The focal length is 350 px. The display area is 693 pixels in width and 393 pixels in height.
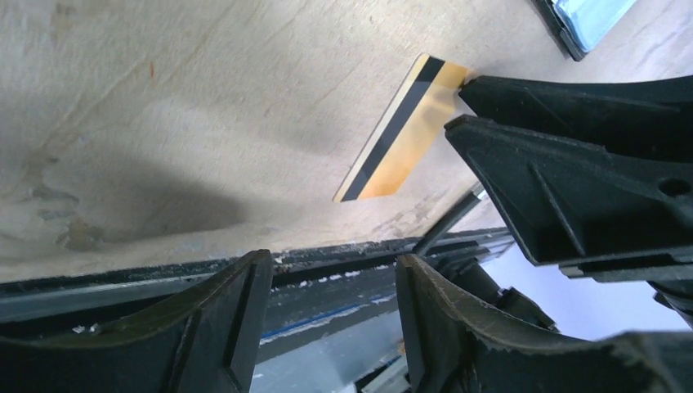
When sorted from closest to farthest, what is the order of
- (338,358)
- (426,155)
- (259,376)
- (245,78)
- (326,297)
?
(245,78), (426,155), (326,297), (259,376), (338,358)

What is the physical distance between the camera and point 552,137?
138 millimetres

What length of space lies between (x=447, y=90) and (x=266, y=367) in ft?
0.977

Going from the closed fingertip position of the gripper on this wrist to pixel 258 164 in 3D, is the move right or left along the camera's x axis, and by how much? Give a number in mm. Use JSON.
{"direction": "left", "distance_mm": 27}

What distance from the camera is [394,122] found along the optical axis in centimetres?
16.4

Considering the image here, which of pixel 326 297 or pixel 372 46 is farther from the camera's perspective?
pixel 326 297

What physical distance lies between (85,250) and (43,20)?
0.075 meters

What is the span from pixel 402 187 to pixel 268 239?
9.2 cm

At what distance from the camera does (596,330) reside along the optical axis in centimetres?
66.3

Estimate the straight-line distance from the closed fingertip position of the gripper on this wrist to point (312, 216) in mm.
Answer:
42

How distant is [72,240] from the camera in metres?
0.109

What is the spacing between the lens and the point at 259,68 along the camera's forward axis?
0.103m

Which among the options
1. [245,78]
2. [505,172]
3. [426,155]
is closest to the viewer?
[245,78]

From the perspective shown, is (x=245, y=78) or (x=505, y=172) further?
(x=505, y=172)

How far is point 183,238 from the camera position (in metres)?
0.139

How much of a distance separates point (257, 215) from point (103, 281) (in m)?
0.062

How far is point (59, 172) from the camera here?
0.299 ft

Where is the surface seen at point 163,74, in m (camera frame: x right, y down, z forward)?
(-0.048, -0.032, 0.088)

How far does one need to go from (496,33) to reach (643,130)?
0.076 m

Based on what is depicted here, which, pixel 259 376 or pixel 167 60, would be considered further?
pixel 259 376

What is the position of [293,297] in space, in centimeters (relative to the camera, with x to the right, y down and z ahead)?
(-4.2, 7.0, 25.1)

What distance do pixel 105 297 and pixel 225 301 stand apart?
0.257ft

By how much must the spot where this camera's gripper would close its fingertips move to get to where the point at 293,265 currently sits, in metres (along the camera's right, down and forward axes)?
(-0.028, 0.017, 0.070)

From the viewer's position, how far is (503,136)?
0.469ft

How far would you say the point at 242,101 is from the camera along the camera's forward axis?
0.108 meters

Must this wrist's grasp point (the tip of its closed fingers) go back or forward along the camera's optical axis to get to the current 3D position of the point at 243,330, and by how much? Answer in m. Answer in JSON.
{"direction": "back", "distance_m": 0.043}

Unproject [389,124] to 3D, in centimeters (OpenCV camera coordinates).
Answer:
(1.7, -3.5, 16.3)
